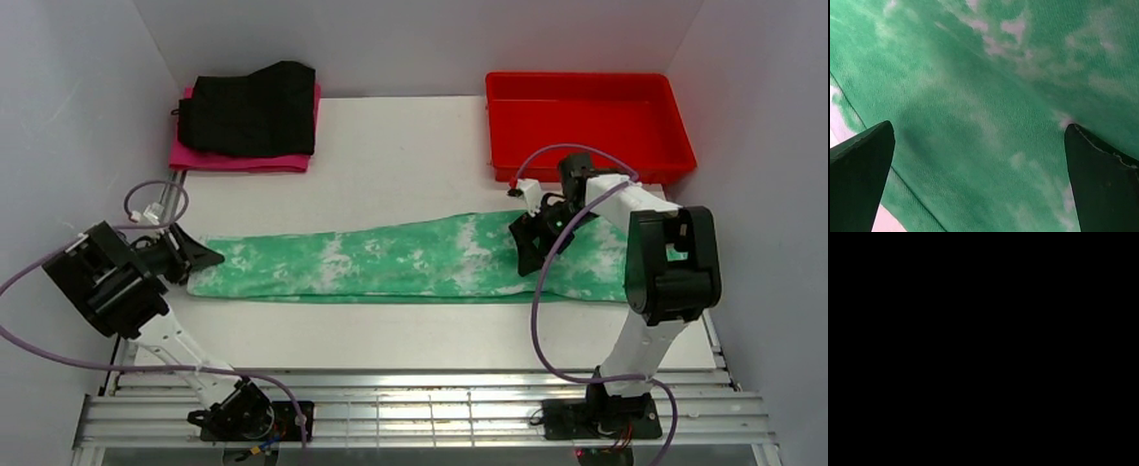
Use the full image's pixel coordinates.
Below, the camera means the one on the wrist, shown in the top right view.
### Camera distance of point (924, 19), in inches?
That's 5.1 inches.

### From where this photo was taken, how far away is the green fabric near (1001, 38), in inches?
The green fabric near (1001, 38) sits about 4.4 inches away.

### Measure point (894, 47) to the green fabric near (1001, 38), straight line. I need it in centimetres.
Around 5.5 centimetres, point to point.

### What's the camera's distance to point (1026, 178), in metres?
0.148 metres, roughly.

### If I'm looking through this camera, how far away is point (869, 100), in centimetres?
It's about 16.2 centimetres away.

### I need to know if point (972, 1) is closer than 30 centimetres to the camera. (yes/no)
yes

